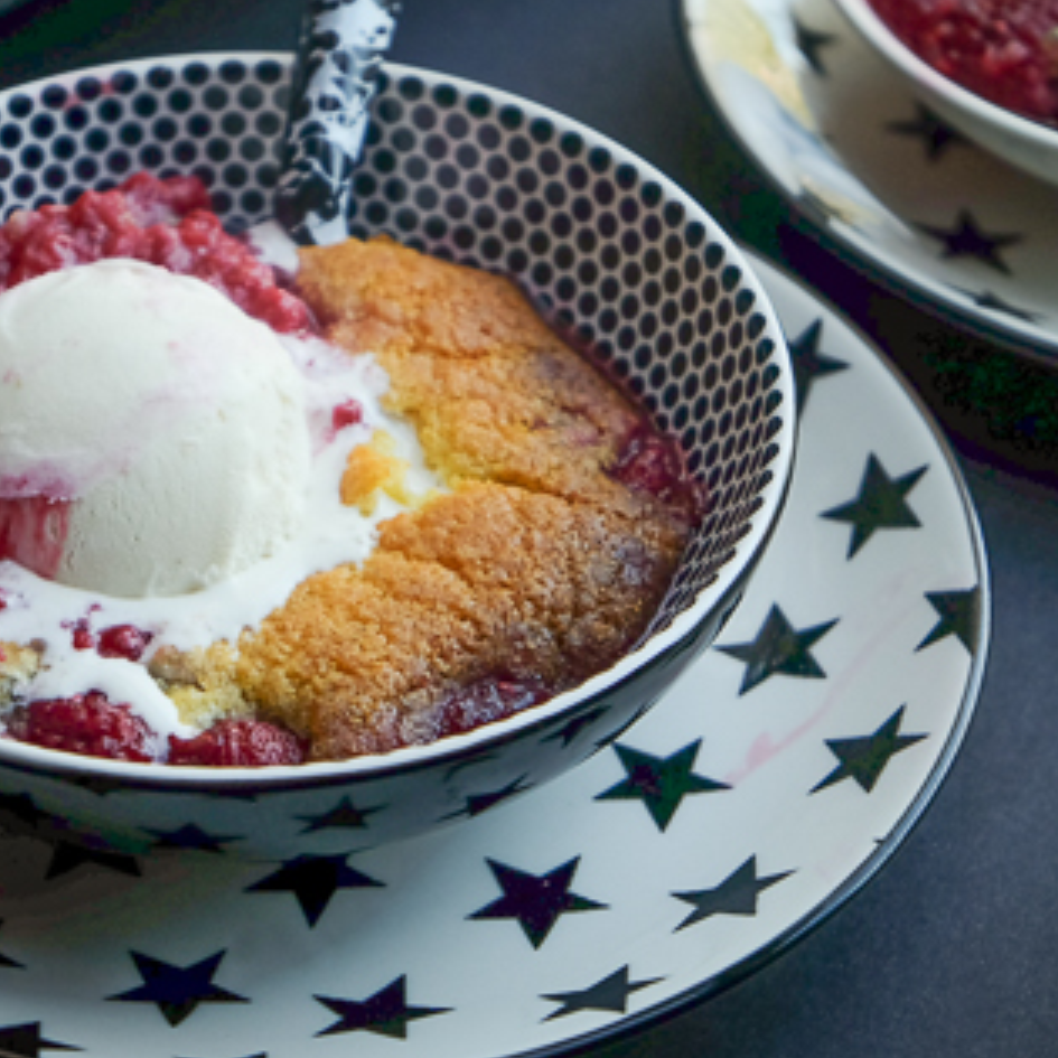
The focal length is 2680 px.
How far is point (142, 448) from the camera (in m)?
0.33
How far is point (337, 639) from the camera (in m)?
0.32
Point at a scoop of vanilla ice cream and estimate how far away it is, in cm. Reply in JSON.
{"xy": [129, 428], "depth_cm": 33.0}
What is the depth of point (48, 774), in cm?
28.6
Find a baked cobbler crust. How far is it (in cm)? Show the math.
Location: (475, 539)
Edge pixels: (354, 754), (542, 324)
Apparent size = sqrt((542 - 354)**2 + (754 - 324)**2) = 469 px
True size ~ 5.9 cm
Depth = focal length * true size / apparent size = 2680 * 5.9 / 469 = 33.7 cm
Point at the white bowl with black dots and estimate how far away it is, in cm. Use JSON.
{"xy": [411, 196], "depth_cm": 38.5}
